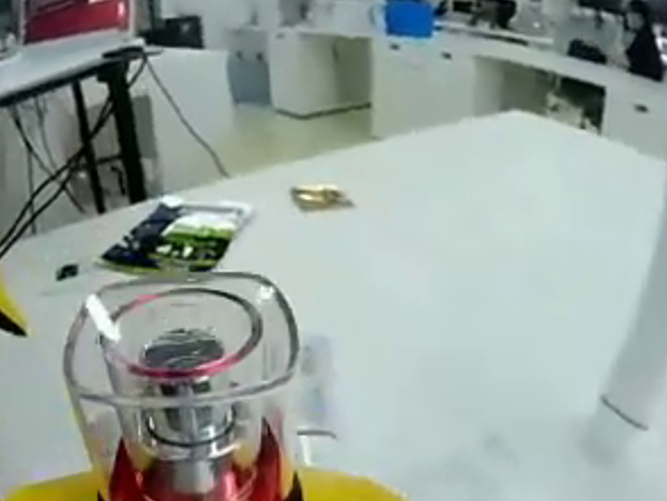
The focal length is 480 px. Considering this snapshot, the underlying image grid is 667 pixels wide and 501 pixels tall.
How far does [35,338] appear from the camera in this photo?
0.310 meters

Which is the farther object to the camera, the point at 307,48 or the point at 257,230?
the point at 307,48

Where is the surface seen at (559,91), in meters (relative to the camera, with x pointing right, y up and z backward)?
(1.720, 1.124, -3.118)

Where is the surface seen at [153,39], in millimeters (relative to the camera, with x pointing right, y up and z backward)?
(-1674, 2129, -4194)

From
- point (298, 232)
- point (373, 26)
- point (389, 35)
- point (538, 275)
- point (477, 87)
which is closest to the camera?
point (538, 275)

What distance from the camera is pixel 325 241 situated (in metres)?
0.467

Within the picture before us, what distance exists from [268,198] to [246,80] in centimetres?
404.4

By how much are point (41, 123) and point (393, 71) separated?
6.999 feet

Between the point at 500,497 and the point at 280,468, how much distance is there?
0.659 feet

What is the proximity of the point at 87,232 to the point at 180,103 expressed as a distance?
1.642 meters

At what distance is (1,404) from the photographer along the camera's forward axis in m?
0.248

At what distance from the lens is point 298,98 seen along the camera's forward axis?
372.6 cm

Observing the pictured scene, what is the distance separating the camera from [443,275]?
0.419 m

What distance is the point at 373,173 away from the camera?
2.091 ft

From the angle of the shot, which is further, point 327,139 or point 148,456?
point 327,139

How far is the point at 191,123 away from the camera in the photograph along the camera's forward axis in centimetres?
201.7

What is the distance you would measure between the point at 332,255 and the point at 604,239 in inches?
13.06

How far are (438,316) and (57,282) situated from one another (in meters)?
0.330

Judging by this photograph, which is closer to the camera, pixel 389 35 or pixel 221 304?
pixel 221 304

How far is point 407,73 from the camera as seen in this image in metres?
2.839

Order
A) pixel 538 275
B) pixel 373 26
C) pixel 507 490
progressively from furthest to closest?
pixel 373 26
pixel 538 275
pixel 507 490

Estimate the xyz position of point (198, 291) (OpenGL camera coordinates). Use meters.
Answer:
(-0.024, -0.007, -0.084)

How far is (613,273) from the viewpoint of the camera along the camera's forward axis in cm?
43.6
